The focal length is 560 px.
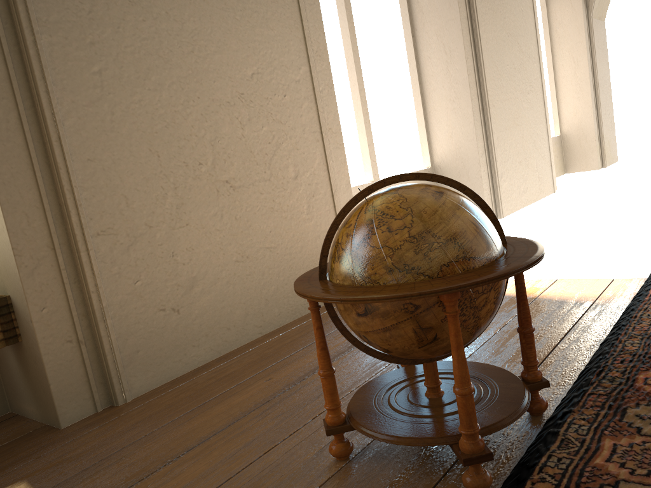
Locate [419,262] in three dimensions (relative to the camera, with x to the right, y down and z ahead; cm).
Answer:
(42, 3, 250)

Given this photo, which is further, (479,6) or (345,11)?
(479,6)

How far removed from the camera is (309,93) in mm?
6305

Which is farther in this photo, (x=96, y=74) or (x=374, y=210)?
(x=96, y=74)

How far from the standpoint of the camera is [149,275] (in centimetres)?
466

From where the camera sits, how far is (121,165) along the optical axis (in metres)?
4.51

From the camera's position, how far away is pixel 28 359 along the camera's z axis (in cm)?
424

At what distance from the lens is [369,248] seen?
2605 millimetres

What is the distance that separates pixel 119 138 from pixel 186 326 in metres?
1.68

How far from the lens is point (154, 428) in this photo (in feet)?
12.7

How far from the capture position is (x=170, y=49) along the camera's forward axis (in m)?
4.90

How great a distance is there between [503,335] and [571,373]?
35.7 inches

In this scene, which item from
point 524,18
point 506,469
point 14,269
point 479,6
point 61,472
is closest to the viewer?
point 506,469

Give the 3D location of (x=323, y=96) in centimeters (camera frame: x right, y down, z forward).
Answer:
(-3, -187, 664)

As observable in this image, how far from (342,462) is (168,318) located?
2.36 m

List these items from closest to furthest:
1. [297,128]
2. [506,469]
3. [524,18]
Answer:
[506,469], [297,128], [524,18]

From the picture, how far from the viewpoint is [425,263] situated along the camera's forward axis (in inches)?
98.5

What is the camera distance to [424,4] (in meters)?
9.83

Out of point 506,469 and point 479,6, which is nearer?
point 506,469

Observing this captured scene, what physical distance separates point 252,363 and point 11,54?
2966 millimetres

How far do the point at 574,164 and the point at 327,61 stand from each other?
39.5 ft

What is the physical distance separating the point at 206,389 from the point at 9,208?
1.94m

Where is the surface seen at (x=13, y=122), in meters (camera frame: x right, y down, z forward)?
(-2.20, -0.93, 3.97)
